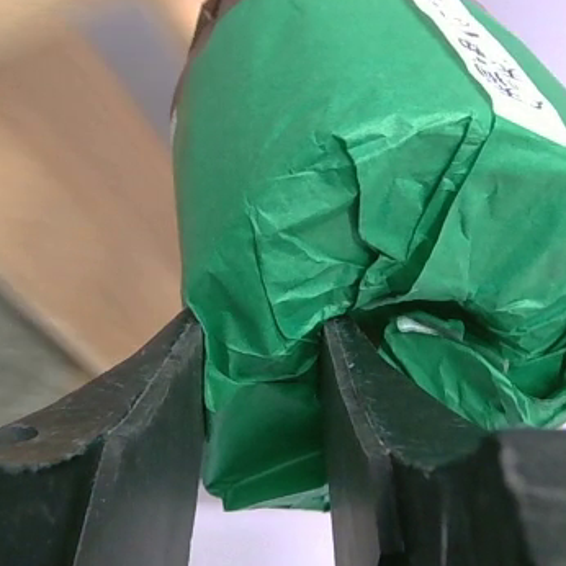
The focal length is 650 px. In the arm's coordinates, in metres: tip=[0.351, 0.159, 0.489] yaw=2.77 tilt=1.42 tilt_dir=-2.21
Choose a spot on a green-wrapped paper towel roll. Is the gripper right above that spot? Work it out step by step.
Green-wrapped paper towel roll: pixel (390, 167)
Going straight down, the gripper lands at: (264, 316)
Error right in the picture ≈ -0.018 m (measured in the arm's xy plane; from this camera angle, the point appears right of the landing spot)
Error up in the picture ≈ 0.020 m
Picture right, in the arm's axes = (cos(yaw), sin(yaw)) = (cos(2.77), sin(2.77)) = (-0.932, 0.363)
Picture up, in the arm's axes = (-sin(yaw), cos(yaw)) = (-0.363, -0.932)
Move = error right × picture right + error up × picture up = -0.018 × (-0.932, 0.363) + 0.020 × (-0.363, -0.932) = (0.010, -0.025) m
Target = tip + move = (0.351, 0.159) + (0.010, -0.025) = (0.361, 0.134) m
Distance to move = √(0.010² + (-0.025)²) = 0.027 m
Lined up (within 0.02 m)? 0.027 ≥ 0.02, so no
